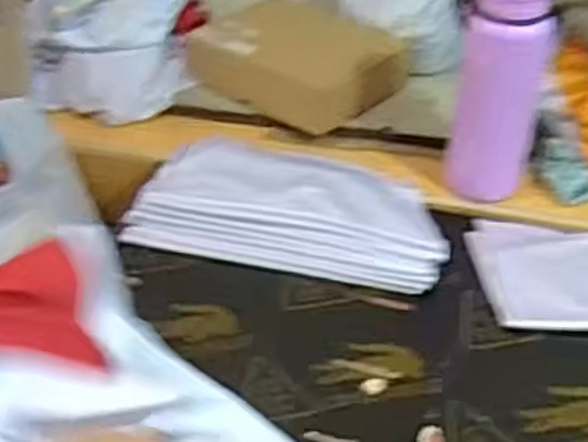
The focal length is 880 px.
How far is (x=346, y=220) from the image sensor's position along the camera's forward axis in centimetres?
108.8

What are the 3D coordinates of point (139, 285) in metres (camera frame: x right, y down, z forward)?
(-0.182, 0.075, 1.012)

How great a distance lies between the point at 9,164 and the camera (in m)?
1.035

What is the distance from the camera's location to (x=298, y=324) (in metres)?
0.960

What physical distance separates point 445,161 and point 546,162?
12.8 cm

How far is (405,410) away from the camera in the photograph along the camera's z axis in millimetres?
881

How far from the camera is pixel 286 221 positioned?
1.087 m

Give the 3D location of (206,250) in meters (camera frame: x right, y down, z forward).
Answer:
(-0.108, 0.035, 1.052)

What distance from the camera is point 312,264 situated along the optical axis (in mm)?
1047

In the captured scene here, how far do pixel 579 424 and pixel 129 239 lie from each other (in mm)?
523

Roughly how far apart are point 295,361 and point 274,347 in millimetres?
26

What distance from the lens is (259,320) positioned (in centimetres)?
95.6

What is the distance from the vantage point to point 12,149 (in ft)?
3.432

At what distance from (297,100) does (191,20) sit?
24.8cm

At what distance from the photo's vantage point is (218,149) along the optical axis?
1185mm

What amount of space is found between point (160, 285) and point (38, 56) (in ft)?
1.695

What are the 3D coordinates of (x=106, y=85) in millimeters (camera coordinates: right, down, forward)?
(-278, -199, 1258)
